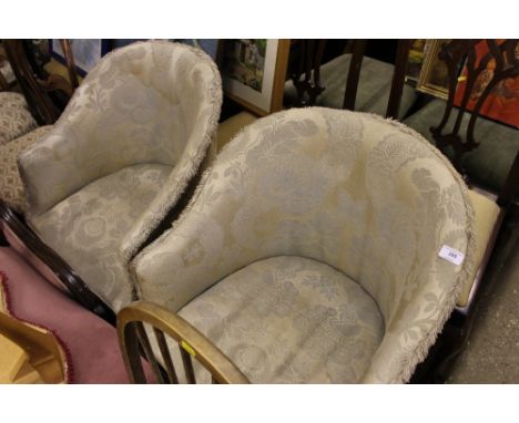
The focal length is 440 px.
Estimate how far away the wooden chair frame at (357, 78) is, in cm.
131.7
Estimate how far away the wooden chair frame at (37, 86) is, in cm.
156.3
